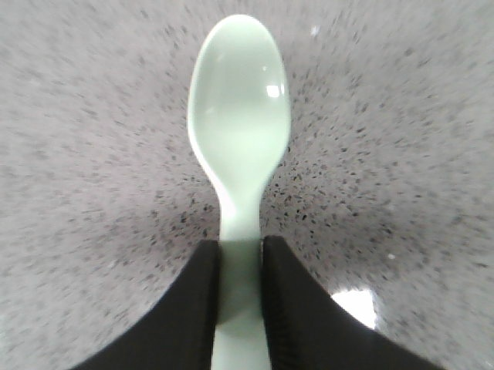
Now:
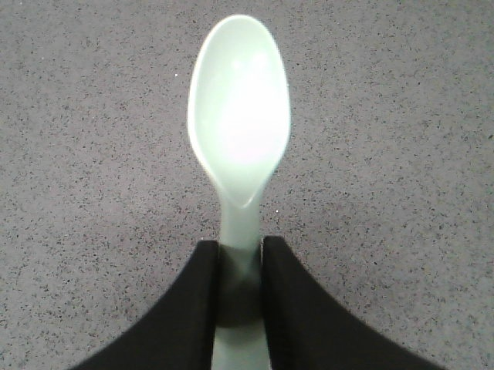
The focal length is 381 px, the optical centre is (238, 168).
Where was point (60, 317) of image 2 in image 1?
out of view
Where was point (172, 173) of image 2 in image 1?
[139, 302]
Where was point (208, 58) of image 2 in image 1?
moved
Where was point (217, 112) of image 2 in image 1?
moved
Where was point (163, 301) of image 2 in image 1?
on the gripper
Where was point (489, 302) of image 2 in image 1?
out of view
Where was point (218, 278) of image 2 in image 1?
on the gripper
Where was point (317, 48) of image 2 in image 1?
[452, 12]
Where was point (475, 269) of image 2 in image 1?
out of view
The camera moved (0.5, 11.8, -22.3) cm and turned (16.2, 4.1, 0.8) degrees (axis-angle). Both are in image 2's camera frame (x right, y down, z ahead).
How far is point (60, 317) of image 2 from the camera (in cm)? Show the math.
In image 1: out of view, so can't triangulate
Estimated depth ≈ 33.9 cm
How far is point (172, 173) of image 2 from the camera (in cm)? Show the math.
In image 1: (139, 302)
Lens distortion: small
With the camera's turn undone = (139, 302) rotated by (-16.2, -4.1, -0.8) degrees = (93, 448)
Shift in y = 448 - 173 = 275 px
Pixels from centre = 448 - 168 = 280 px
Depth = (focal length · move down - pixels from centre · move ahead) / shift = (381 · 11.8 - 280 · (-22.3)) / 275 = (4495.8 - (-6244)) / 275 = 10739.8 / 275 = 39.1 cm
